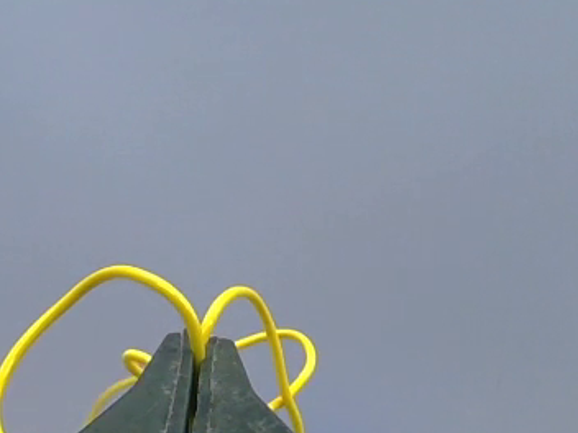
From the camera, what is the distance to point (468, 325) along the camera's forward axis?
2.410ft

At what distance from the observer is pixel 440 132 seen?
25.92 inches

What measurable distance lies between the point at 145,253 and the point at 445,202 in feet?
1.05

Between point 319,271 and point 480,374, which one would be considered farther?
point 480,374

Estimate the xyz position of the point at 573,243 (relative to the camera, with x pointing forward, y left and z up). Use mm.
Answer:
(704, -298, -30)

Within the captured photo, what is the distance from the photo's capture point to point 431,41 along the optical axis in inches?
24.85

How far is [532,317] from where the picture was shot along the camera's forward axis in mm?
734

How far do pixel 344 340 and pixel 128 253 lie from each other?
0.26m

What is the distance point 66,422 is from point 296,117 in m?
0.46

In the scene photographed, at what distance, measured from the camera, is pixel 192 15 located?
2.020 feet

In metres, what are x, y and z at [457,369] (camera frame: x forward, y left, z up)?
(0.752, -0.194, -0.179)

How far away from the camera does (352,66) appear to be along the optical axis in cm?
63.5

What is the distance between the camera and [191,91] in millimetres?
636

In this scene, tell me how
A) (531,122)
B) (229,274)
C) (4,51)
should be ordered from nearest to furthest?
(4,51) < (531,122) < (229,274)

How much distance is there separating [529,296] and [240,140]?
360 mm

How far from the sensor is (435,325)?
73.3 centimetres

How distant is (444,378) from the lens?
75.5cm

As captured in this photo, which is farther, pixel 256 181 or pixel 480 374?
pixel 480 374

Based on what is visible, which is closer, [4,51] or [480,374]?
[4,51]

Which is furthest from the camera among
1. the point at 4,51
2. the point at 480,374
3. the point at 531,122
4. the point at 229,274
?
the point at 480,374

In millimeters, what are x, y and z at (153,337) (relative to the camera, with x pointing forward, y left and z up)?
(727, 158, -140)

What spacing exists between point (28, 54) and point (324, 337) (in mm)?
430

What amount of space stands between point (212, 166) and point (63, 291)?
0.22m
